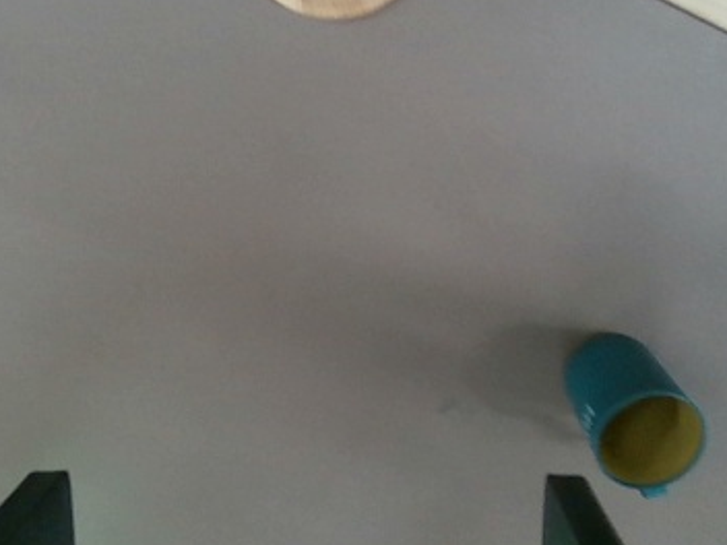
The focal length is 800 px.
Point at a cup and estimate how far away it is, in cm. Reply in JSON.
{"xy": [643, 424], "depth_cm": 61.8}
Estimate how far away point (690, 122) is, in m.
0.604
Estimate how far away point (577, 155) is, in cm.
61.1
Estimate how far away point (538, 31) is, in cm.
58.2
